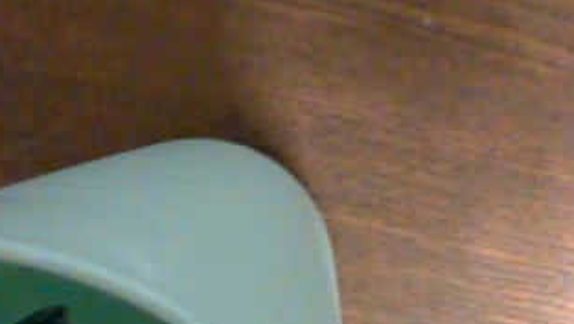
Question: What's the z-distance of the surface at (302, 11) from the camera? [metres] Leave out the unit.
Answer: 0.133

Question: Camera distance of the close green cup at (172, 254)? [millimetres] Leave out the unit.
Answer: 72

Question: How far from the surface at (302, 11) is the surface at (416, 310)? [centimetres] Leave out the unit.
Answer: 7.6

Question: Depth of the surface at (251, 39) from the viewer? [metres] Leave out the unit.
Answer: 0.137

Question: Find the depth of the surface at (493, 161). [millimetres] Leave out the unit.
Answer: 133

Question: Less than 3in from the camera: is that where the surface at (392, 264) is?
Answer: Nope

